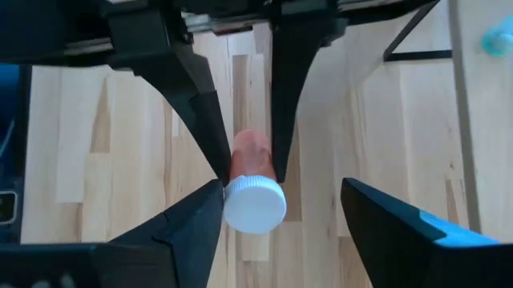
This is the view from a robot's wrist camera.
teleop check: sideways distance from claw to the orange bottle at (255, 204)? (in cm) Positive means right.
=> -1.3
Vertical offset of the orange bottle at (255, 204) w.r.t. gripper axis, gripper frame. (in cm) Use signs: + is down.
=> 0.4
